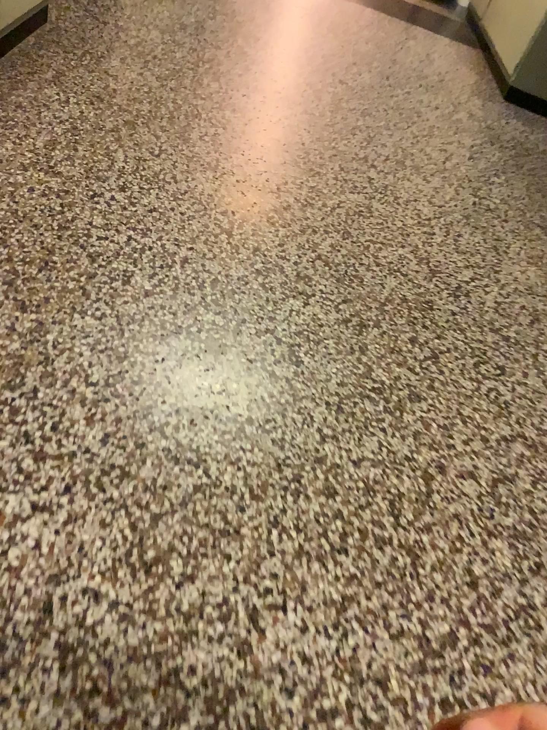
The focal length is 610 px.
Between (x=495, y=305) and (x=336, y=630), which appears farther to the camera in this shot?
(x=495, y=305)

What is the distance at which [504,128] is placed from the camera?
3889mm

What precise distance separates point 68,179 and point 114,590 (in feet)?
4.77

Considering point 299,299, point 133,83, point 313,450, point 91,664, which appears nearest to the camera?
point 91,664

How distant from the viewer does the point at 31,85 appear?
2453mm

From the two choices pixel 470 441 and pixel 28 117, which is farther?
pixel 28 117

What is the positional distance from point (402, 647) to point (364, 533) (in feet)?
0.86

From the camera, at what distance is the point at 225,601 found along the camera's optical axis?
1244 mm

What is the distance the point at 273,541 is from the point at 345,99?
2.81m

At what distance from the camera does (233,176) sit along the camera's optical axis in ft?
8.03

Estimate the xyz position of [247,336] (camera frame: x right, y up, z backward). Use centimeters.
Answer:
(-7, 6, -182)

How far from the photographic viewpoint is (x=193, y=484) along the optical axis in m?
1.41

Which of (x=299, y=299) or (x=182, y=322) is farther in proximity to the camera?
(x=299, y=299)

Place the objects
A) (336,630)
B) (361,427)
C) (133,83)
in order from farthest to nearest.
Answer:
(133,83)
(361,427)
(336,630)

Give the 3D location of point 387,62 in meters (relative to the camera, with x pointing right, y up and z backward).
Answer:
(0.78, 2.01, -4.14)

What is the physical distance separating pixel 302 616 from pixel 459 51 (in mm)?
4952

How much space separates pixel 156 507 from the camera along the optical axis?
1.34 metres

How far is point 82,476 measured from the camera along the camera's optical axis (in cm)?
134

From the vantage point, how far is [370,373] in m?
1.86

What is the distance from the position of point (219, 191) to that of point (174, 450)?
1238 mm

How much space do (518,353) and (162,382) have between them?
4.24 feet

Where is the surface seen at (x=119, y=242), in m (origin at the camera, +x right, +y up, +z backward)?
(-0.49, 0.37, -1.94)

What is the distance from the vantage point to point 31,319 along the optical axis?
1.61m
